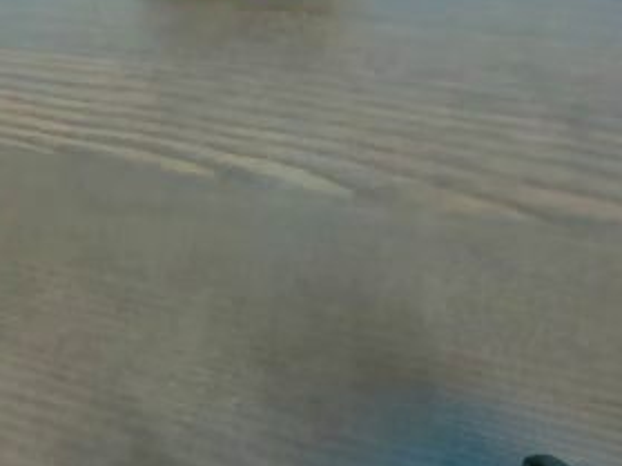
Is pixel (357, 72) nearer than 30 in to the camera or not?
yep

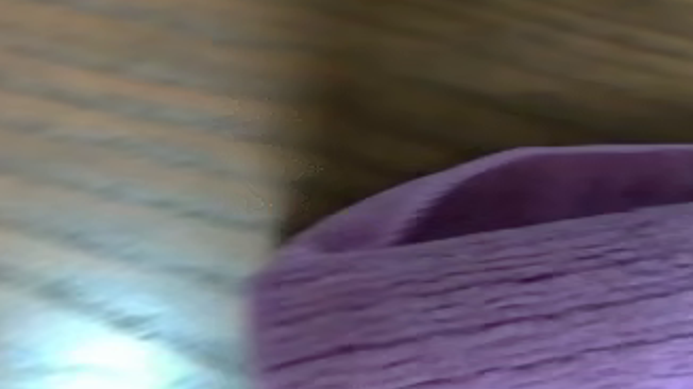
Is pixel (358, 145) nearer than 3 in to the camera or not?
nope

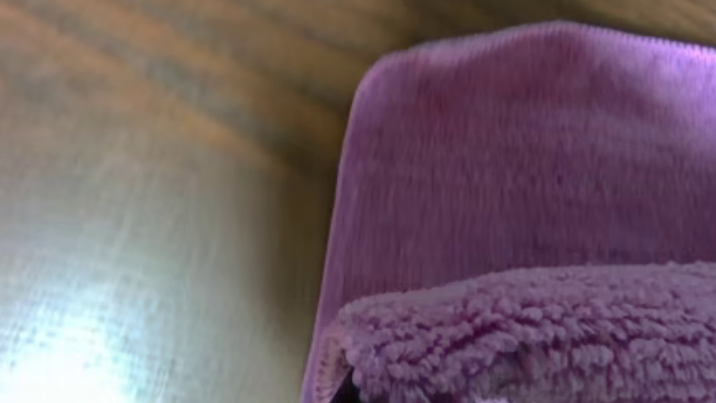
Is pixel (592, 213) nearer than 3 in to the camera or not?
nope

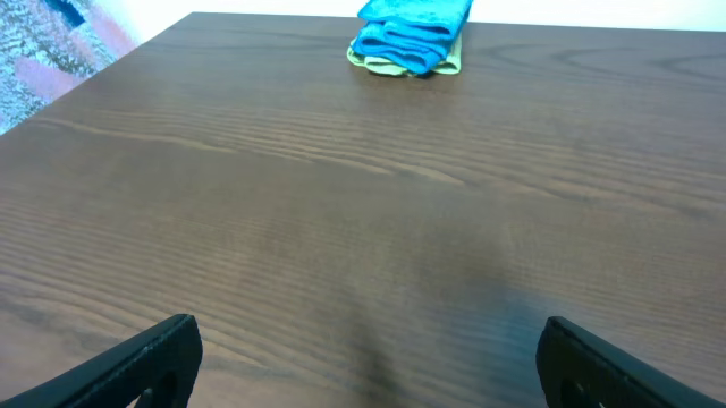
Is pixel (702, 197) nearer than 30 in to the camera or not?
yep

